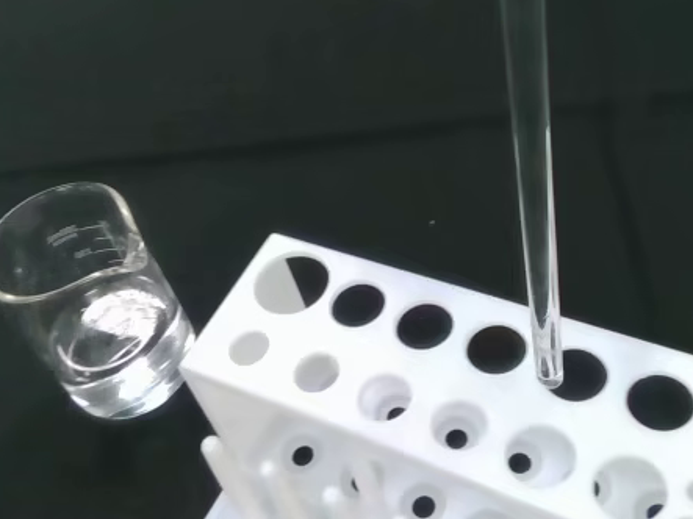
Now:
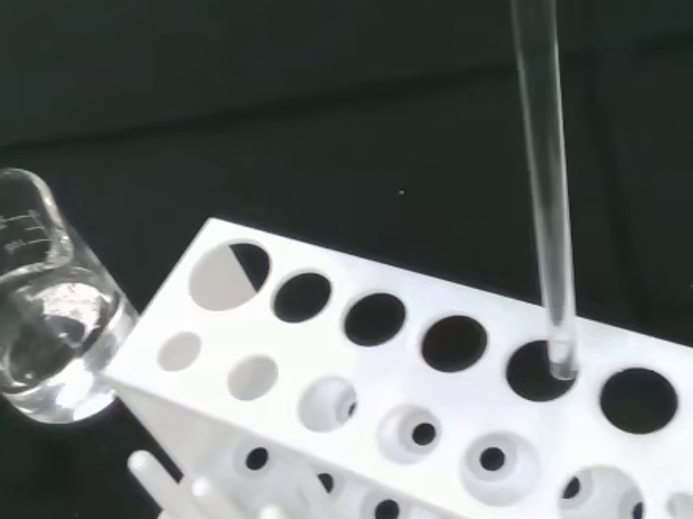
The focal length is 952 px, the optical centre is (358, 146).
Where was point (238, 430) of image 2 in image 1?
[303, 419]
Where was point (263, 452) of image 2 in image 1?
[308, 450]
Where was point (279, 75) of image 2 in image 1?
[317, 111]
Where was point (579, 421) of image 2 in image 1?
[609, 417]
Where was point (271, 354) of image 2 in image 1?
[332, 353]
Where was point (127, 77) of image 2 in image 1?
[174, 107]
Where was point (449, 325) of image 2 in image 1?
[491, 334]
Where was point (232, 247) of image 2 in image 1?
[288, 260]
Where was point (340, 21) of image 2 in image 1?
[374, 64]
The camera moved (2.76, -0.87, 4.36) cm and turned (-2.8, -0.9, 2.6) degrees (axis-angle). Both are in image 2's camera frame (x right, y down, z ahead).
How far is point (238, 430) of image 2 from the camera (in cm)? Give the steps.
Match in image 1: (303, 419)
Lens distortion: small
Without the rotation = (303, 419) rotated by (2.8, 0.9, -2.6) degrees = (330, 371)
Disparity in x = 330 - 238 = 92 px
Pixels from centre = 330 - 358 = -28 px
Depth = (focal length * move right - pixels from centre * move ahead) / disparity = (952 * 2.76 - (-28) * 4.36) / 92 = (2627.52 - (-122.08)) / 92 = 2749.6 / 92 = 29.9 cm
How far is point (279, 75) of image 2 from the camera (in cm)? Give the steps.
Match in image 1: (317, 111)
Lens distortion: small
Without the rotation = (317, 111) rotated by (2.8, 0.9, -2.6) degrees = (329, 66)
Disparity in x = 329 - 279 = 50 px
Pixels from centre = 329 - 358 = -29 px
Depth = (focal length * move right - pixels from centre * move ahead) / disparity = (952 * 2.76 - (-29) * 4.36) / 50 = (2627.52 - (-126.44)) / 50 = 2753.96 / 50 = 55.1 cm
